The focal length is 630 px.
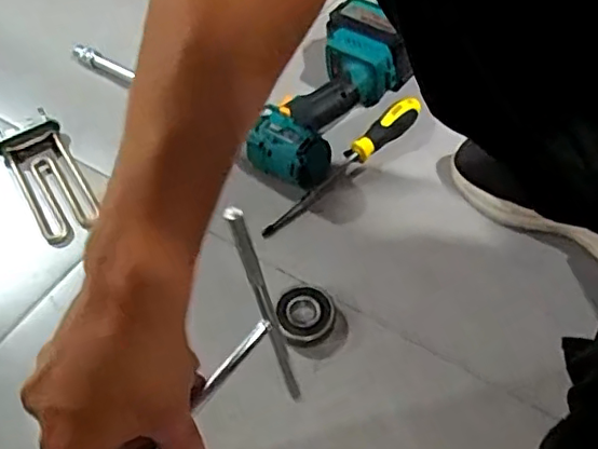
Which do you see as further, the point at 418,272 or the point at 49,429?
the point at 418,272

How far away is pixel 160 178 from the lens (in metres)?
0.236

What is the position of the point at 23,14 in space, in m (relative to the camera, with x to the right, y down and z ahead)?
(-0.424, -0.323, 0.972)

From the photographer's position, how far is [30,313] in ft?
2.096

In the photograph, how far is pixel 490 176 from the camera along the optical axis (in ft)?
2.175

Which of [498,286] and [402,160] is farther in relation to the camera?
[402,160]

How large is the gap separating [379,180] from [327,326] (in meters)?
0.194

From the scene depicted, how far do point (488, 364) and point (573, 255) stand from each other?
0.142 meters

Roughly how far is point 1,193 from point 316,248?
360 millimetres

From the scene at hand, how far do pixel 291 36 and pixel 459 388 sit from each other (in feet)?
1.401

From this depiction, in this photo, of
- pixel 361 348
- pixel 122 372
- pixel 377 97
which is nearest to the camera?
pixel 122 372

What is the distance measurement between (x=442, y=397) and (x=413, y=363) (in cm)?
4.0

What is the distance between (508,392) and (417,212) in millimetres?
210

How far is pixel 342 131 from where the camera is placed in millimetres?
759

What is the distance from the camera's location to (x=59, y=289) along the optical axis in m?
0.649

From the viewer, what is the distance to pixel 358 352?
59.4 centimetres

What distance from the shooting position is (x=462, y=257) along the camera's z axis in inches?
25.60

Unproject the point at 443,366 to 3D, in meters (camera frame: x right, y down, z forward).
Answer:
(0.134, 0.132, 0.589)

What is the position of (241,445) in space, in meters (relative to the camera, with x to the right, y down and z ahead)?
(-0.050, 0.189, 0.542)

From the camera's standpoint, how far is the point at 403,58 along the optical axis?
0.731m

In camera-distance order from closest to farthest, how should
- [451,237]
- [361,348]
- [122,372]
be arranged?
[122,372] < [361,348] < [451,237]

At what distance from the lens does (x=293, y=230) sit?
2.190ft
